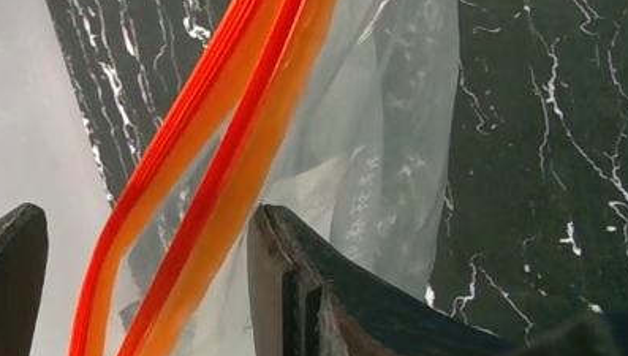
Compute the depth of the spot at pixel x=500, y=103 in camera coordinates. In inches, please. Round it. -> Approximately 13 inches
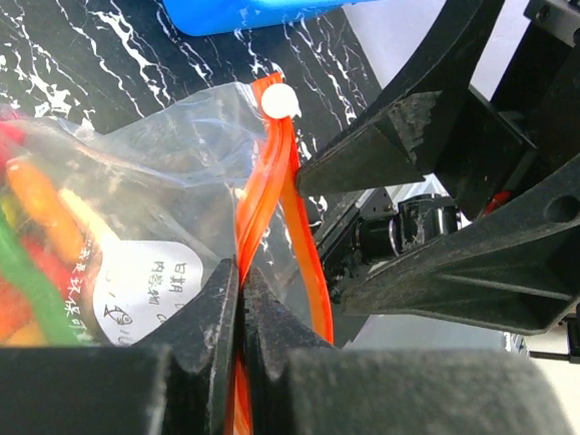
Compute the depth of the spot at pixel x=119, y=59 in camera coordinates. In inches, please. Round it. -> Approximately 15 inches
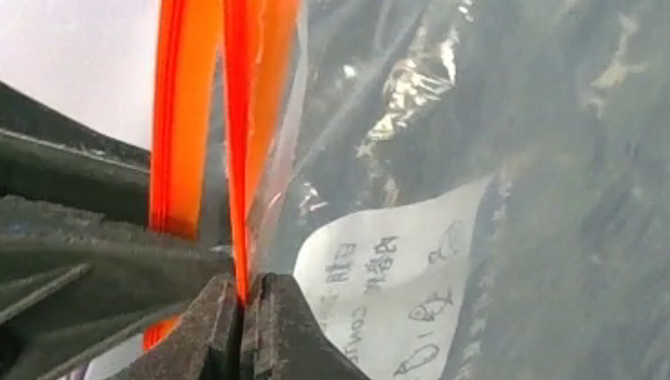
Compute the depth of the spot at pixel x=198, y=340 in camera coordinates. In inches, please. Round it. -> Approximately 4 inches
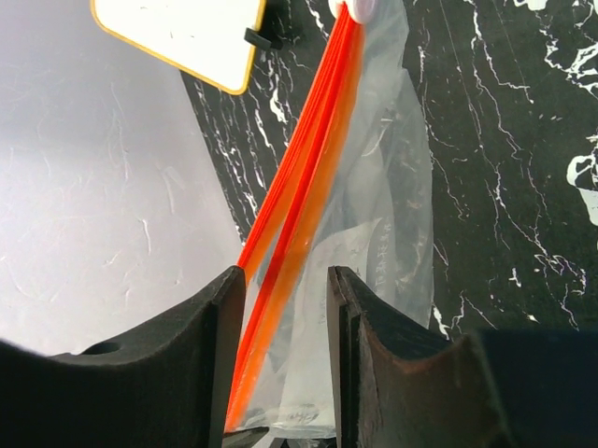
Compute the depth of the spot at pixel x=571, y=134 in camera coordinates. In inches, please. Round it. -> Approximately 10 inches
